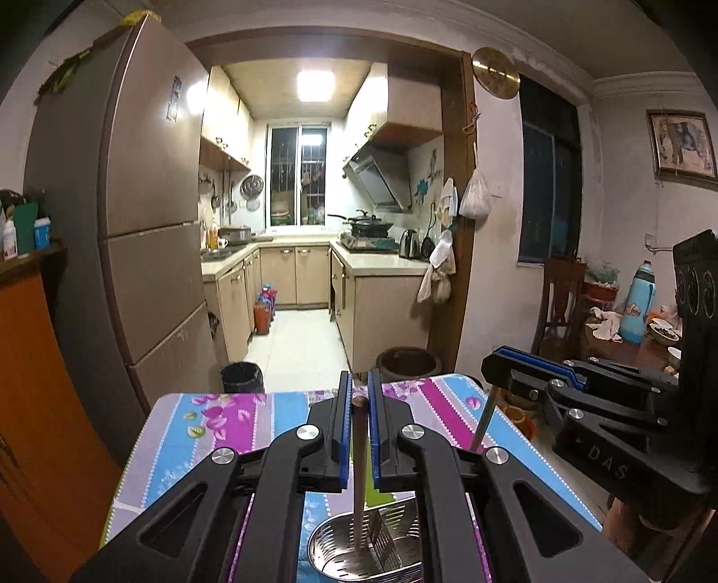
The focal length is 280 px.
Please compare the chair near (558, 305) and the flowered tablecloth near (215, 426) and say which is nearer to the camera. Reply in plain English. the flowered tablecloth
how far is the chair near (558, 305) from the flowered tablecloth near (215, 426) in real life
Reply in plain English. About 1.99 m apart.
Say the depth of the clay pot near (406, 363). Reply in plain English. About 1.67 m from the camera.
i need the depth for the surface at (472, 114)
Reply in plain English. 1.08 m from the camera.
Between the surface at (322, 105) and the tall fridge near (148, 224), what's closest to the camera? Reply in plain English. The tall fridge near (148, 224) is the nearer one.
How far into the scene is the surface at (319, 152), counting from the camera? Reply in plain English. Roughly 3.05 m.
